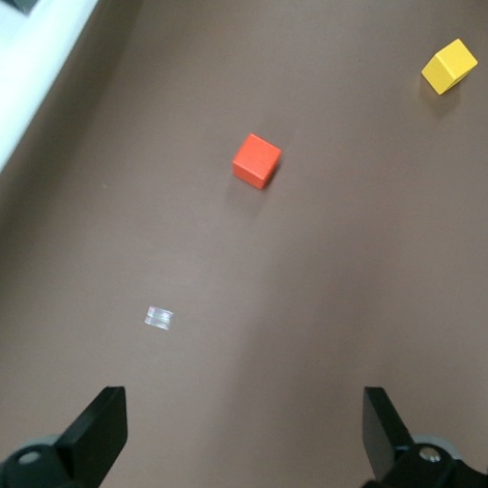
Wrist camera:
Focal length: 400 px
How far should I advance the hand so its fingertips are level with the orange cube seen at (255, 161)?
15.1 inches.
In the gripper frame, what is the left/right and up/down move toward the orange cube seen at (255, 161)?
0.5 inches left and 5.5 inches up.
